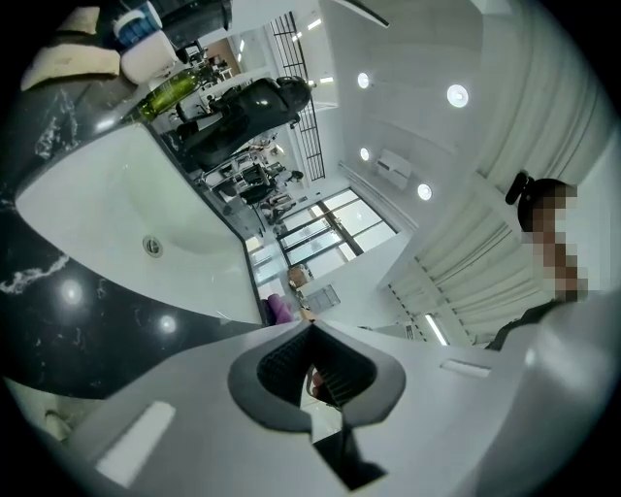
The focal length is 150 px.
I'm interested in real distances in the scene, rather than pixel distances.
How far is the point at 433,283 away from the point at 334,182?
18.891 ft

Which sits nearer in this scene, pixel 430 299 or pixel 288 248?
pixel 430 299

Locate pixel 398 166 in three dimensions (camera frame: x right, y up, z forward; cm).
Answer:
(297.1, 278.6, 414.3)

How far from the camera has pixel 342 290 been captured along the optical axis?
424.3 centimetres

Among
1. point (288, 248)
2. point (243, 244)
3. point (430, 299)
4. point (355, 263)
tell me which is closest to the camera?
point (243, 244)

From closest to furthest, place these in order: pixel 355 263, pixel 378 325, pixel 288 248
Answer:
pixel 378 325
pixel 355 263
pixel 288 248

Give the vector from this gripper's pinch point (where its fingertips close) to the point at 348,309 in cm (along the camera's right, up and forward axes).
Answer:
(110.5, -167.4, 387.1)

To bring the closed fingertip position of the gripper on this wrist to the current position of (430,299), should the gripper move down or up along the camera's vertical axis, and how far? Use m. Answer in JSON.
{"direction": "down", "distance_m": 0.976}

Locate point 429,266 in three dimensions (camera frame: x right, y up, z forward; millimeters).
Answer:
(2160, -315, 2232)

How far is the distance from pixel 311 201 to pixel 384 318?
5.290 metres

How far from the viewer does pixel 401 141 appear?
3.598 meters

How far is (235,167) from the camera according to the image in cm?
34.5

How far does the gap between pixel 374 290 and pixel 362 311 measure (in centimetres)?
68.0

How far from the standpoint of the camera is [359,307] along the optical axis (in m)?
3.929

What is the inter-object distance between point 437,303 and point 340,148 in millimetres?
6398

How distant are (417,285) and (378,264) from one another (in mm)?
1579

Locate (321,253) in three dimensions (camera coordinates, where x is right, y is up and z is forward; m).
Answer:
(0.415, -0.170, 5.214)

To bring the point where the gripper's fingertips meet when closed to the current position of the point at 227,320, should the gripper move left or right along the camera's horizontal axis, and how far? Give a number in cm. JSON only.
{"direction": "left", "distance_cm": 13.8}

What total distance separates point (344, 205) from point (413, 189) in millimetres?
2725

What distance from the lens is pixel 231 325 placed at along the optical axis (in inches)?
8.02

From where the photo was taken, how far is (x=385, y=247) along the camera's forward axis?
4.414 m

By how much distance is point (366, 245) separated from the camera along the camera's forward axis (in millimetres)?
5023

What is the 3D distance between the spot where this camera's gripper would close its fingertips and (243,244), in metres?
0.449

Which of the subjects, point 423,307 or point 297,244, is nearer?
point 423,307

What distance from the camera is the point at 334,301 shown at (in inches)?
163.94

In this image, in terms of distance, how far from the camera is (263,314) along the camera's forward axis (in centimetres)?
35.6

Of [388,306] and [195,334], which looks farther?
[388,306]
